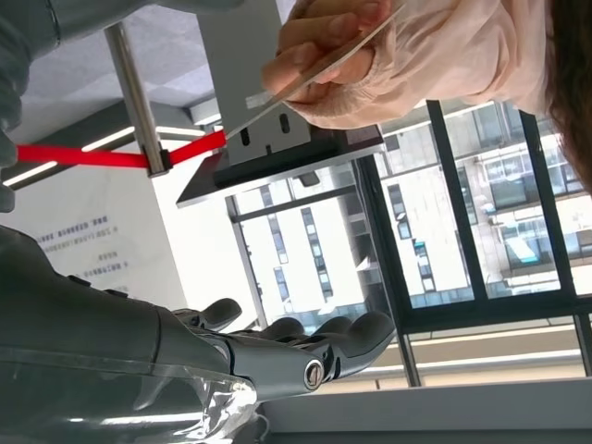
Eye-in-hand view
Prompt: Point (x=141, y=200) closer than point (x=59, y=155)? Answer in JSON.
Response: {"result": false}

Prompt: Quick one: depth of point (x=264, y=47), in meters? A rough figure will do. Answer in JSON.
Response: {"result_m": 1.0}

Prompt: Which sits closer to the camera, point (x=32, y=215) or point (x=354, y=135), in this frame? Answer in JSON.
Response: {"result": "point (x=354, y=135)"}

Prompt: Checking: how far is point (x=160, y=223) from my camera right now, in meters? A rough figure will do. Answer in JSON.
Response: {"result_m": 3.1}

